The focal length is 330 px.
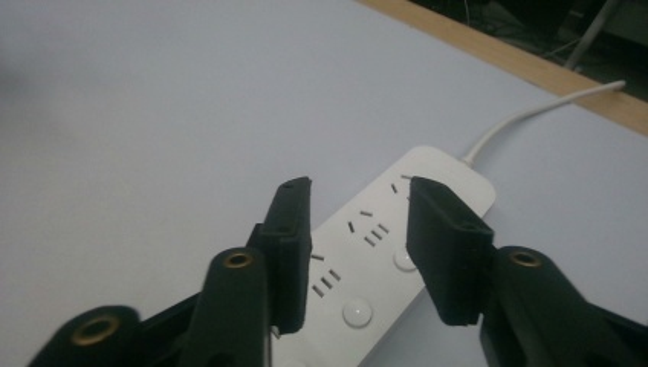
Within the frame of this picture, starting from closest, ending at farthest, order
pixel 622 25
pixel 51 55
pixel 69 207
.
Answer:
pixel 69 207, pixel 51 55, pixel 622 25

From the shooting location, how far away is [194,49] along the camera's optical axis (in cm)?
37.3

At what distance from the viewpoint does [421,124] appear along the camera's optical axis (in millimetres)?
304

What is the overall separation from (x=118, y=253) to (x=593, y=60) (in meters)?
1.806

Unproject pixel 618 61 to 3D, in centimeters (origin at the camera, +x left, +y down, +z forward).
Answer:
(-120.7, -49.7, 135.3)

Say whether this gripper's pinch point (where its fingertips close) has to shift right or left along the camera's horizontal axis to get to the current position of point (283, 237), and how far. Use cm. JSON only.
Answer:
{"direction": "left", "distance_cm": 1.8}

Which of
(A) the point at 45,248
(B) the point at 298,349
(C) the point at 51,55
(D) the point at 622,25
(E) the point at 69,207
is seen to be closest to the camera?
(B) the point at 298,349

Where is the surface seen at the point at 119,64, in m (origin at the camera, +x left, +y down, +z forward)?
(0.216, -0.126, 0.351)

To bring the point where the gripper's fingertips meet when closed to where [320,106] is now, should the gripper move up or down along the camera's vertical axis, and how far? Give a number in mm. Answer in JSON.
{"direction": "up", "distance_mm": 80}

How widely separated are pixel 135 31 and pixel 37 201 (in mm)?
249

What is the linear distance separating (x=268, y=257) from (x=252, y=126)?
0.784ft

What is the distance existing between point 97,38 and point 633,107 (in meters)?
0.585

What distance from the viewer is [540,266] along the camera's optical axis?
65mm

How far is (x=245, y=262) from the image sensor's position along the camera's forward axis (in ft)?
0.227

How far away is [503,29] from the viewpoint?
1.573 metres

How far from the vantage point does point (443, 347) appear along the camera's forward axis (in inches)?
7.39

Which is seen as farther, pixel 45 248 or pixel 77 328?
pixel 45 248

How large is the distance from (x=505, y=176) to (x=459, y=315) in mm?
225

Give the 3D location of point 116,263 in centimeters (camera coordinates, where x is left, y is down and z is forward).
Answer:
(13.3, 5.2, 21.2)

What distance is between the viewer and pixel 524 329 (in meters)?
0.054

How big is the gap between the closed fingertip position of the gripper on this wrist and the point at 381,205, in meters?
0.101

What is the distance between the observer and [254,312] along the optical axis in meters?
0.056

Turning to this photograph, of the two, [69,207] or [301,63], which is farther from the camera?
[301,63]

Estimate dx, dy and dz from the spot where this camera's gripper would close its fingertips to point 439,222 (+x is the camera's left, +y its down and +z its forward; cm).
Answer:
(-1.9, 0.3, -3.2)

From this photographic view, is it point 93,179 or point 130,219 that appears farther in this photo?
point 93,179

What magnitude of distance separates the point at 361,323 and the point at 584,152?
0.261 meters

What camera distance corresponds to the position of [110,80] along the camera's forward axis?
13.14 inches
